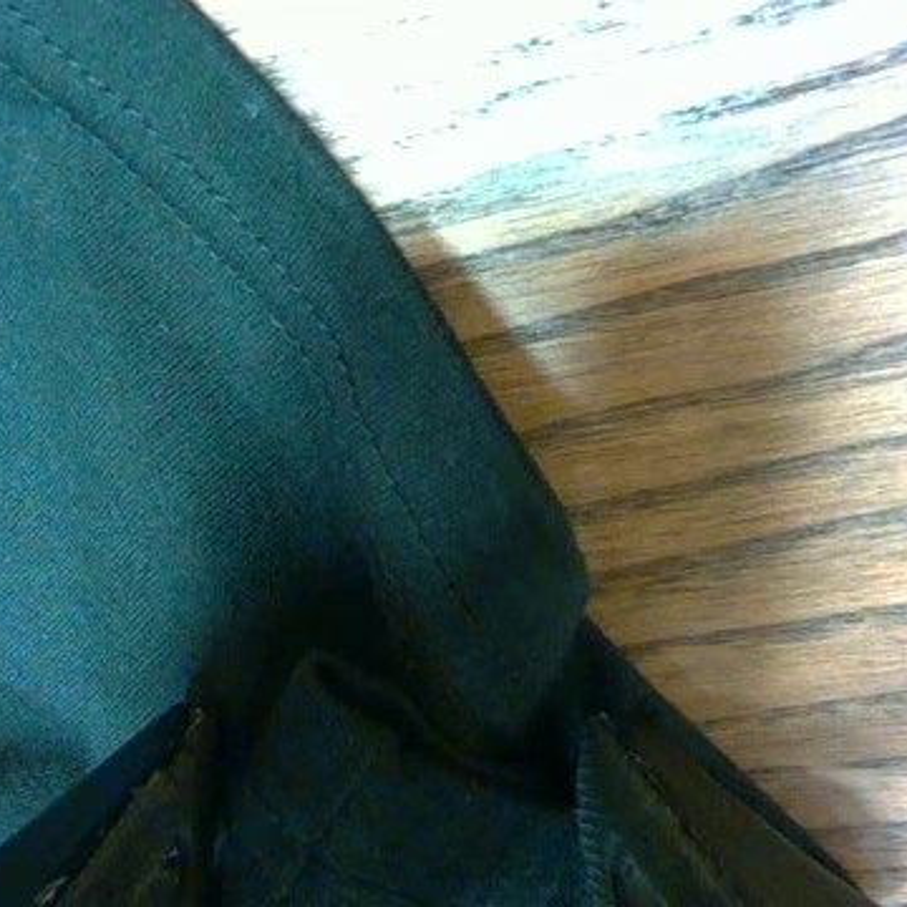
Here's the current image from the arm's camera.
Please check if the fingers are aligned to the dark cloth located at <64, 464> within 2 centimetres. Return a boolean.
False

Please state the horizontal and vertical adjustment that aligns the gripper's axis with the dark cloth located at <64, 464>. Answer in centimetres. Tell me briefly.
Shift 3.9 centimetres to the left and 3.0 centimetres up.

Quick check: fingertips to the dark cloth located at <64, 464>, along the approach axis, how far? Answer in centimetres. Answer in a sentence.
Measured along the approach axis, the fingertips are short of the dark cloth located at <64, 464> by 1.4 centimetres.

